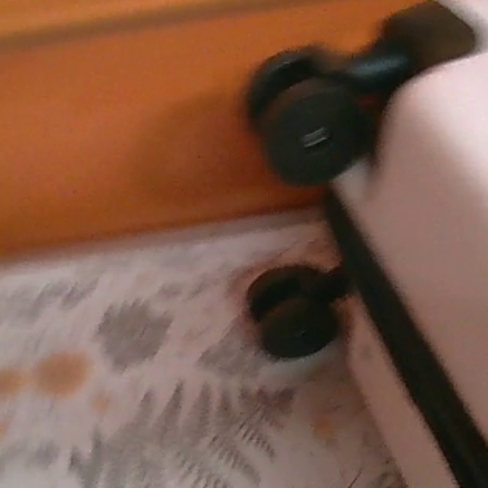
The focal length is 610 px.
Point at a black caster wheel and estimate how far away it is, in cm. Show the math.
Position in the image: (292, 312)
Opposite edges: (283, 267), (302, 356)
Size in the image = √((302 - 283)² + (356 - 267)²) = 91 px
Actual size ≈ 6.4 cm
Distance = focal length · actual size / size in the image = 610 · 6.4 / 91 = 42.9 cm
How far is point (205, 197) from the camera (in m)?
0.525
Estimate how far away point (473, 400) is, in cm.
22.9
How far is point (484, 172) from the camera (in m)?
0.214
